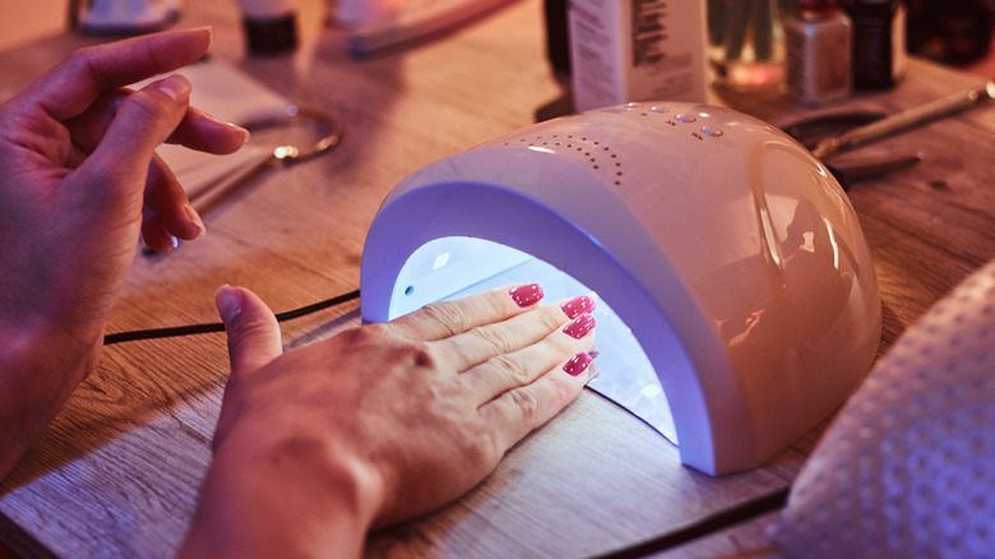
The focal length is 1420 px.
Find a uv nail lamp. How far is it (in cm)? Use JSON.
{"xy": [656, 264], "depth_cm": 56.6}
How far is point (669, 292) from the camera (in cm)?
56.4
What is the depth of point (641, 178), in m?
0.59
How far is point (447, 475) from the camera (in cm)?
58.0
